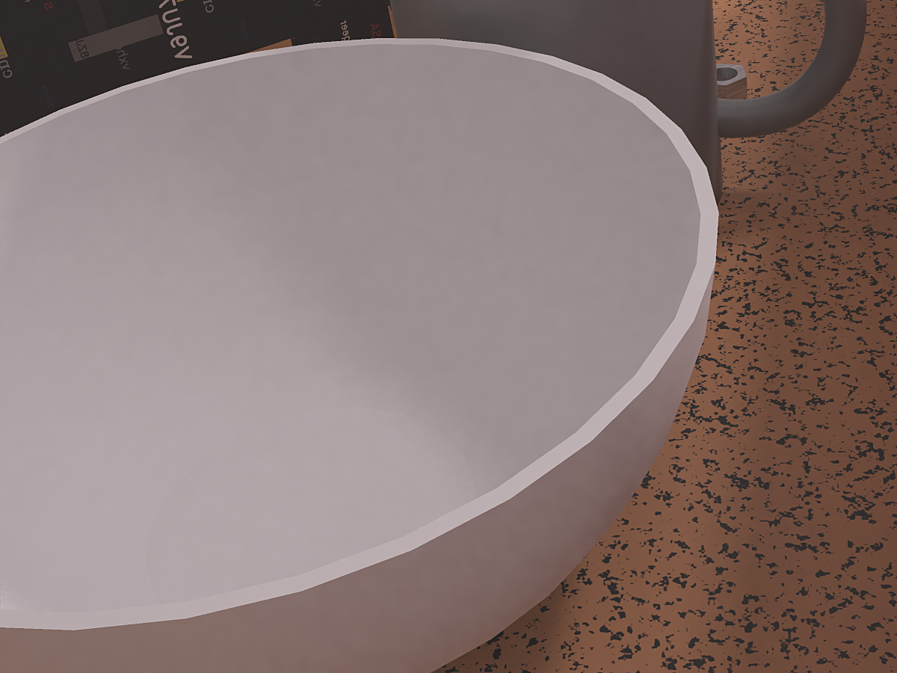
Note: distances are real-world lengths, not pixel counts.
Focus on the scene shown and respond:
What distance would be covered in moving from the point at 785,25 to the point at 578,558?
0.896 ft

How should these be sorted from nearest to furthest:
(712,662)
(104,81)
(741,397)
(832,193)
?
(712,662)
(741,397)
(832,193)
(104,81)

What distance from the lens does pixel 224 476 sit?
0.990ft

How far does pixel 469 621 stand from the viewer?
0.662 ft

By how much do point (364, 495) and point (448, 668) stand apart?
49 millimetres

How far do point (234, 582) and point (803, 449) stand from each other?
120 mm

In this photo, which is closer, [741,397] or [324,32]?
[741,397]

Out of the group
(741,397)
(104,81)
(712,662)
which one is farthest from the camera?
(104,81)

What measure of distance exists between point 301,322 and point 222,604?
0.502ft

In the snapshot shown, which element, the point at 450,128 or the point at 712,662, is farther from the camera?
the point at 450,128

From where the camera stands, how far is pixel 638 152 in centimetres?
26.9

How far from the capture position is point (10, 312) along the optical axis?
0.305 m

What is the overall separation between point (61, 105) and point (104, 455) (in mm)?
162

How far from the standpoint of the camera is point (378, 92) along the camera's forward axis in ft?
1.036

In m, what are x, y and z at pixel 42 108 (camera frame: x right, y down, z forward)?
(-0.125, -0.071, 0.424)

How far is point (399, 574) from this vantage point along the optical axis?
0.183m

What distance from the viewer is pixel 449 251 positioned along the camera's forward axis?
0.317m

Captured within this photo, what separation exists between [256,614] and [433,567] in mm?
24

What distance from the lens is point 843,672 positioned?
23.8 centimetres

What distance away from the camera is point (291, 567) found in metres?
0.276

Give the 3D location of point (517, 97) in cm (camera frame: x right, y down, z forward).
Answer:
(1.5, -5.2, 29.8)

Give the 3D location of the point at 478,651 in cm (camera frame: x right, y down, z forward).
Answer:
(0.6, 5.9, 25.5)
